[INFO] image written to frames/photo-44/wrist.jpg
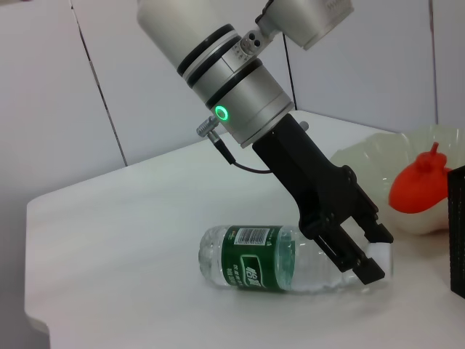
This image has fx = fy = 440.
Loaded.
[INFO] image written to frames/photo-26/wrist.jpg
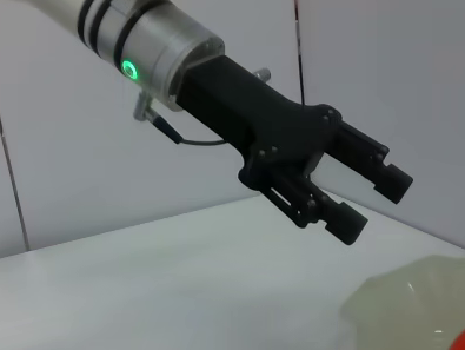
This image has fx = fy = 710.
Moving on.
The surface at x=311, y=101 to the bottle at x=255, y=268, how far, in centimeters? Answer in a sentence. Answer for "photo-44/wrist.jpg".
My estimate is 61.4 cm.

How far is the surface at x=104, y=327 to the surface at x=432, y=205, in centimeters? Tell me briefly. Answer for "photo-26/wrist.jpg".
approx 38.0 cm

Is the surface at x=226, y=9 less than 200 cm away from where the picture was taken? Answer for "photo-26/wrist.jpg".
Yep

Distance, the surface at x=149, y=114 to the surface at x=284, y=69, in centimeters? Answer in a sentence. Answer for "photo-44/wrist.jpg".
They're about 31.5 cm apart.

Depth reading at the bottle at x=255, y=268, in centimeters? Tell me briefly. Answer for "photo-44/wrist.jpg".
Looks like 40.8 cm.

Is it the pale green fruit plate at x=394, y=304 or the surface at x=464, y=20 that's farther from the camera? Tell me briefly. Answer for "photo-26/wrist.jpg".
The surface at x=464, y=20.

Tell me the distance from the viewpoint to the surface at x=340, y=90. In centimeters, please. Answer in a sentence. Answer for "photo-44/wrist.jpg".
It's about 84.5 cm away.

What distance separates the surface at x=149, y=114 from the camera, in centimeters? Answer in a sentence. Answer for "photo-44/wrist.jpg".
It's about 90.0 cm away.

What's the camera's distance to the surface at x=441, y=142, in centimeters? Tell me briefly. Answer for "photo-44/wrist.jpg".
Close to 56.7 cm.

